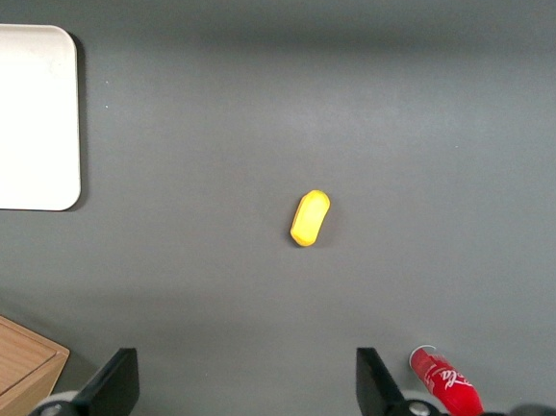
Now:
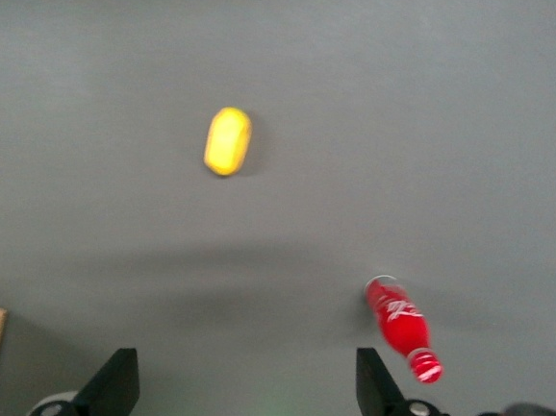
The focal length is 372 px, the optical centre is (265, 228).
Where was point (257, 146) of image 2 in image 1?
[332, 224]
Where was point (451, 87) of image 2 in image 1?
[494, 194]
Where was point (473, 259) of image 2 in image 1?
[503, 337]
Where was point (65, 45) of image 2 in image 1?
[180, 123]
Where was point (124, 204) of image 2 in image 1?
[206, 261]
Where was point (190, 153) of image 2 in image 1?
[274, 223]
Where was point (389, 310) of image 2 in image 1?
[444, 378]
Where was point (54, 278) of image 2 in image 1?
[126, 323]
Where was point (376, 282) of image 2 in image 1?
[422, 351]
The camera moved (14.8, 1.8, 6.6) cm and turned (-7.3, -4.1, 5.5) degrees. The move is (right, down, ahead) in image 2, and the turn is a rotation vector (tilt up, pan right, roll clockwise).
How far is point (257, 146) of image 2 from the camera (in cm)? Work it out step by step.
Match in image 1: (332, 224)
Lens distortion: small
With the camera's turn undone = (332, 224) rotated by (7.3, 4.1, -5.5) degrees = (358, 168)
Shift in x = 358 − 257 = 101 px
Pixels from centre = 358 − 265 = 93 px
Depth = (focal length × move right − pixels from centre × move ahead) ÷ shift = (372 × 14.8 − 93 × 6.6) ÷ 101 = (5505.6 − 613.8) ÷ 101 = 4891.8 ÷ 101 = 48.4 cm
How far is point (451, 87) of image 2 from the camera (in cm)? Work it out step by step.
Match in image 1: (494, 194)
Lens distortion: small
With the camera's turn undone = (494, 194) rotated by (7.3, 4.1, -5.5) degrees = (532, 117)
Shift in x = 532 − 451 = 81 px
Pixels from centre = 532 − 265 = 267 px
Depth = (focal length × move right − pixels from centre × move ahead) ÷ shift = (372 × 14.8 − 267 × 6.6) ÷ 81 = (5505.6 − 1762.2) ÷ 81 = 3743.4 ÷ 81 = 46.2 cm
